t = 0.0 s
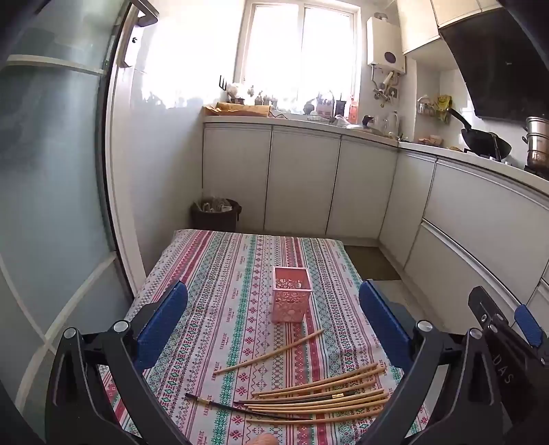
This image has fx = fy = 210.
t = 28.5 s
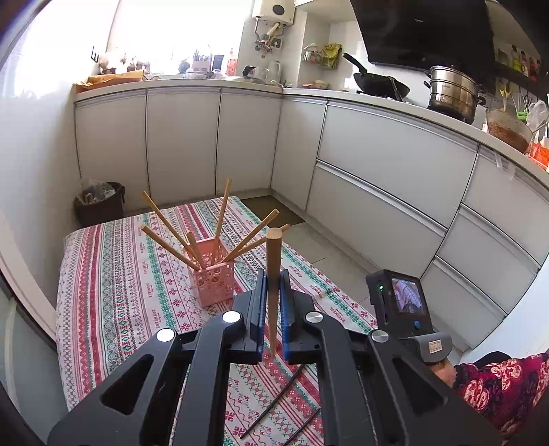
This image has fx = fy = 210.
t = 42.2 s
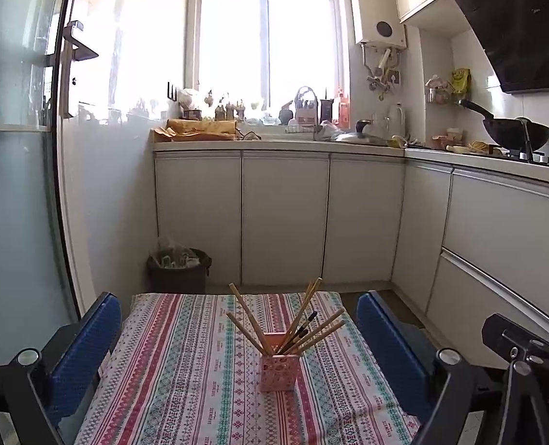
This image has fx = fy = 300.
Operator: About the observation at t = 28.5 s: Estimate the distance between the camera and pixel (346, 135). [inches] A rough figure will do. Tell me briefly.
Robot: The image puts pixel (346, 135) at a depth of 33in.
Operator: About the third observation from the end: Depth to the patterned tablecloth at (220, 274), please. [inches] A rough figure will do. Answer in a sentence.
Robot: The camera is separated from the patterned tablecloth at (220, 274) by 21in.
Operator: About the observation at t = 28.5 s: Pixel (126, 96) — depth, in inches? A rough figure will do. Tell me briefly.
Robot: The camera sees pixel (126, 96) at a depth of 26in.
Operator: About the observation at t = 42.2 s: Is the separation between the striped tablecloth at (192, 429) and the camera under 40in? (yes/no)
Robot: Yes
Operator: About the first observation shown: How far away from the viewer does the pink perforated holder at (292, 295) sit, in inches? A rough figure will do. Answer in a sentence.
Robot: The camera sees the pink perforated holder at (292, 295) at a depth of 15in.
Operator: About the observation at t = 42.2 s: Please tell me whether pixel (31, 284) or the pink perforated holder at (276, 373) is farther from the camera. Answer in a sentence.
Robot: In terms of distance to the camera, between pixel (31, 284) and the pink perforated holder at (276, 373) the larger belongs to the pink perforated holder at (276, 373).
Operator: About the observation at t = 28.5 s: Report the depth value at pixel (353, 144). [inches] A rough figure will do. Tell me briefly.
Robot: The range from the camera to pixel (353, 144) is 33in.
